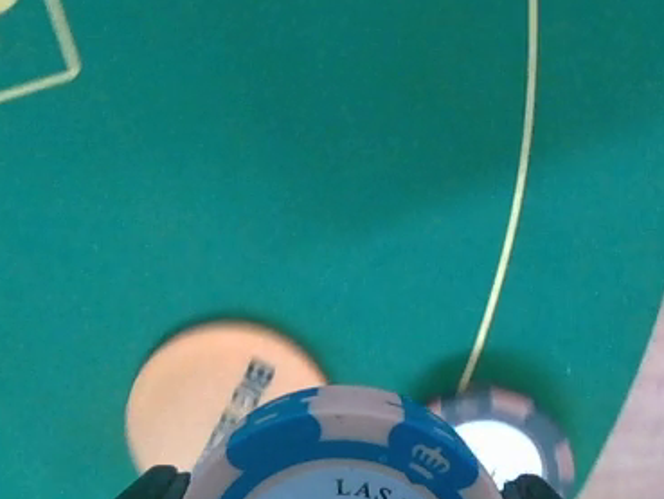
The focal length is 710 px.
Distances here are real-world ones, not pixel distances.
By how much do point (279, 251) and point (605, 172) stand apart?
0.236ft

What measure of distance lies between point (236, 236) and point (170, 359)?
0.105 ft

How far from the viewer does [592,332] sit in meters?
0.156

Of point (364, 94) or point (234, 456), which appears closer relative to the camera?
point (234, 456)

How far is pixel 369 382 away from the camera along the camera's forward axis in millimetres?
161

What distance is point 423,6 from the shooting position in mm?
144

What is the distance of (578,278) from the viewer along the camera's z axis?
0.153 meters

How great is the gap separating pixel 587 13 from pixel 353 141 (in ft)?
0.177

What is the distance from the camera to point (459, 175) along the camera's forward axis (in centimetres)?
15.0

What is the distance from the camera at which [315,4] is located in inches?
5.72

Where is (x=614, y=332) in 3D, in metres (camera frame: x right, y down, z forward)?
(0.063, 0.018, 0.155)

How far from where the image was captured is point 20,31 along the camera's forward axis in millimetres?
150

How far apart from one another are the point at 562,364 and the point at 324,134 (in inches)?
2.90

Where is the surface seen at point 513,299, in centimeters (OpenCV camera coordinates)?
(4.0, 1.1, 15.5)

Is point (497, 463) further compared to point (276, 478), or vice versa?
point (497, 463)

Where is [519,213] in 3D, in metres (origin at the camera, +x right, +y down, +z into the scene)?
(0.040, -0.008, 0.151)

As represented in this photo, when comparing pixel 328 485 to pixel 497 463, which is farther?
pixel 497 463

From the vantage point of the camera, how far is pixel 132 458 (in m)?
0.168

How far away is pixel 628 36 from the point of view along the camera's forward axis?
143 mm

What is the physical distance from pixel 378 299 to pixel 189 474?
0.248 ft
